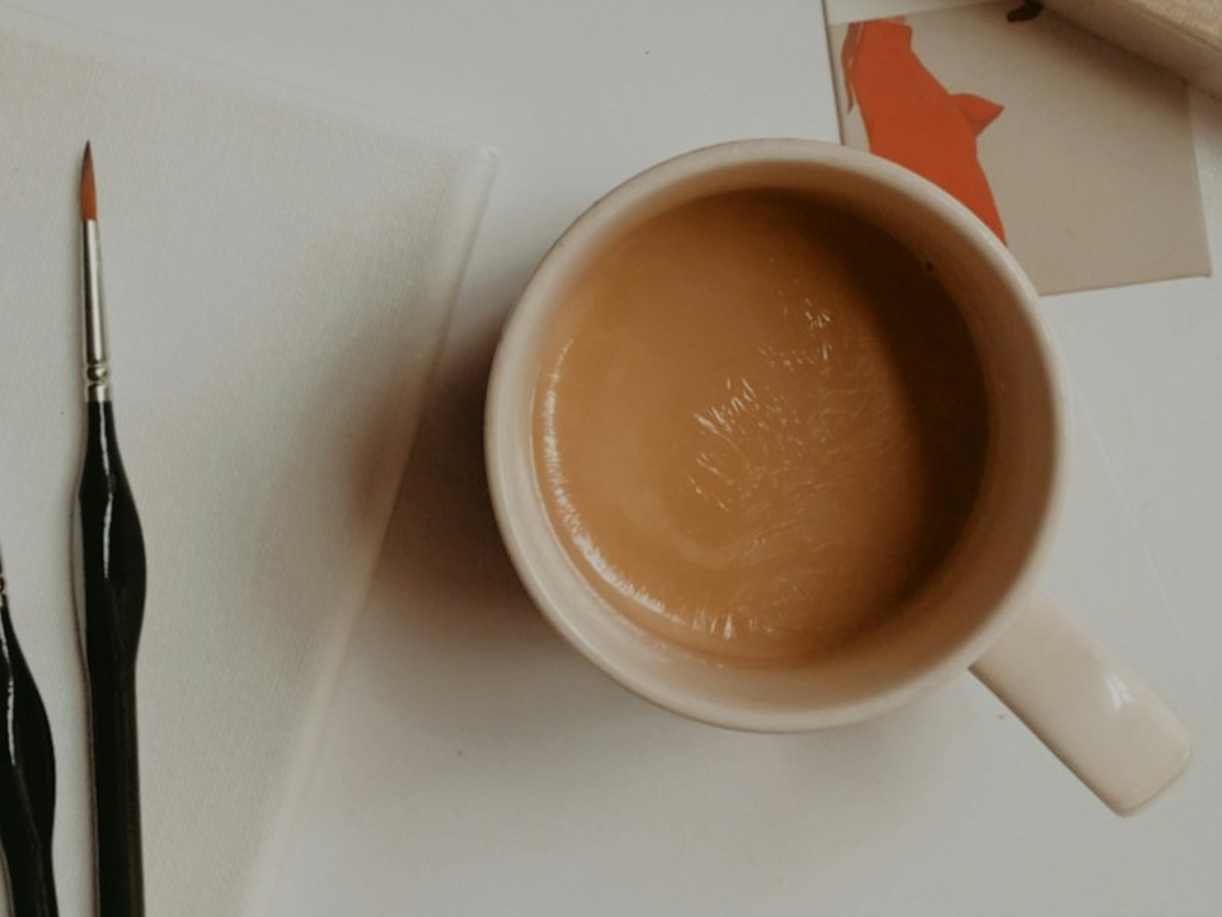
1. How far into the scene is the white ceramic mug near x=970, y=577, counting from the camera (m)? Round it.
0.30 m
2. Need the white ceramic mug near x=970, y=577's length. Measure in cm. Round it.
11 cm
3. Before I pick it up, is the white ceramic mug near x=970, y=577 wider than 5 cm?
yes
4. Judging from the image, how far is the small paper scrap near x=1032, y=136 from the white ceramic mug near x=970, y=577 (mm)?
79 mm
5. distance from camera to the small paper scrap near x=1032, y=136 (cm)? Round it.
34 cm
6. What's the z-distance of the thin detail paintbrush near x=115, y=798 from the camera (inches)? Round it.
13 in
